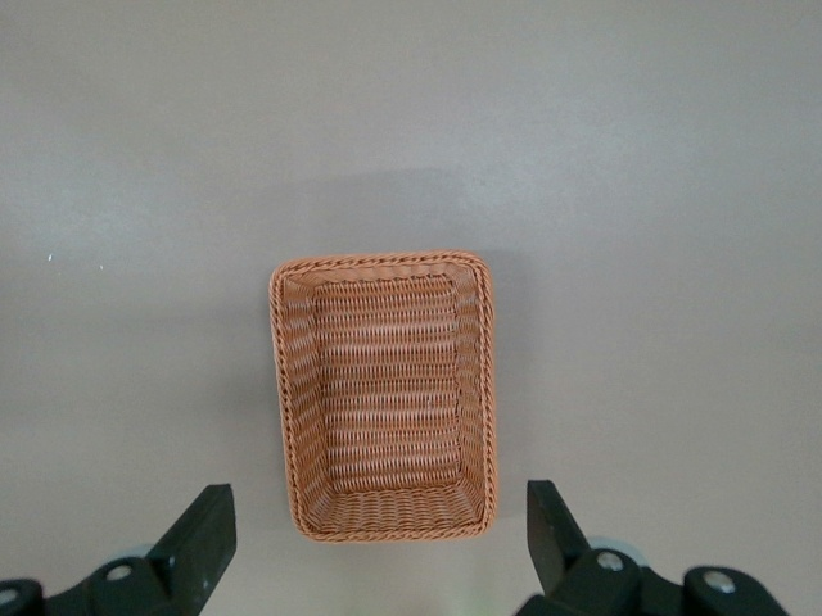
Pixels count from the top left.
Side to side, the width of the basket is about 244 mm.
